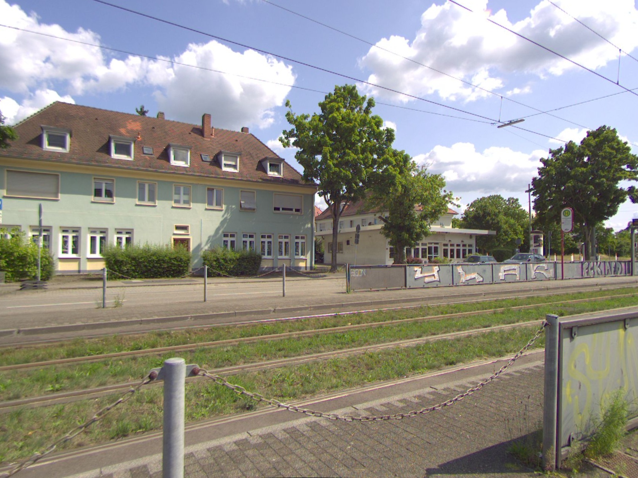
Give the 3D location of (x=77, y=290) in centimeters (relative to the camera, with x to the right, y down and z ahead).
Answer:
(-961, 198, 1535)

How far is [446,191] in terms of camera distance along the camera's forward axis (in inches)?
1269

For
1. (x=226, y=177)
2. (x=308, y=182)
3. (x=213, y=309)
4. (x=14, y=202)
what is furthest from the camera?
(x=308, y=182)

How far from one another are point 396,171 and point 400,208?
4.06 meters

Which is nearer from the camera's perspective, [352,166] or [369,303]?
[369,303]

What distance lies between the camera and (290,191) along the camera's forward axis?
97.2ft

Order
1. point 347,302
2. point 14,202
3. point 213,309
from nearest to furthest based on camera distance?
1. point 213,309
2. point 347,302
3. point 14,202

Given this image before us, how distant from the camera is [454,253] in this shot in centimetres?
4513

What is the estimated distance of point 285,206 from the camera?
2962 centimetres

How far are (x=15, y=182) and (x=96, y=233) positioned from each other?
4.70m

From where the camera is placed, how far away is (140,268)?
2067 centimetres

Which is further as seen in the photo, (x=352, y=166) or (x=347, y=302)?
(x=352, y=166)

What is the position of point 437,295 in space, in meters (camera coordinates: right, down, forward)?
(3.76, 1.74, 12.62)

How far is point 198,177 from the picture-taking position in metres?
25.8

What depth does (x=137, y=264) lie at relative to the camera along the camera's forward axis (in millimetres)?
20561

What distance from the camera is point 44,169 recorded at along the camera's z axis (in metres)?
21.5

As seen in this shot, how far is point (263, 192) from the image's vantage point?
28.4 m

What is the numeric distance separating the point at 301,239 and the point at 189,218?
862 centimetres

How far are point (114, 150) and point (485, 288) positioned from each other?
882 inches

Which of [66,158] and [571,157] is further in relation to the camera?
[571,157]

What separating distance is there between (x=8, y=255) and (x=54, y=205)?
4751 millimetres

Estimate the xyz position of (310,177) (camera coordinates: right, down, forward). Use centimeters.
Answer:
(-58, -400, 2636)

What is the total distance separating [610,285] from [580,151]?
27675 mm
